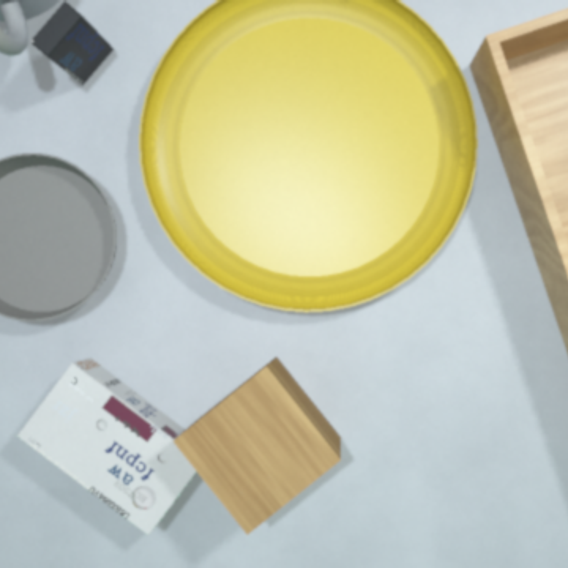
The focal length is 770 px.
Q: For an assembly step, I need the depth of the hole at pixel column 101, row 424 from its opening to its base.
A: 0.3 cm
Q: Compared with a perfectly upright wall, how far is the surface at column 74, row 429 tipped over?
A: 90°
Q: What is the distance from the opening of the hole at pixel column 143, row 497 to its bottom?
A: 0.5 cm
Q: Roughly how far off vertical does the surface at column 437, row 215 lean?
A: 68°
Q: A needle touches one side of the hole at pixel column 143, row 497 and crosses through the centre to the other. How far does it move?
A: 1.2 cm
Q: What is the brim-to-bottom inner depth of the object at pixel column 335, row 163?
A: 1.3 cm
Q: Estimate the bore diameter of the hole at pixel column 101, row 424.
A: 0.6 cm
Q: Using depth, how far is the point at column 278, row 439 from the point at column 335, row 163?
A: 15.2 cm
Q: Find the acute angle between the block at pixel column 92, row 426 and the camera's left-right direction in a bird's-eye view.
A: 37°
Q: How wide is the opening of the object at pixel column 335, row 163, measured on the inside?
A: 17.7 cm
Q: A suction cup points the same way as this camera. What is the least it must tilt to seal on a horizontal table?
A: 4°
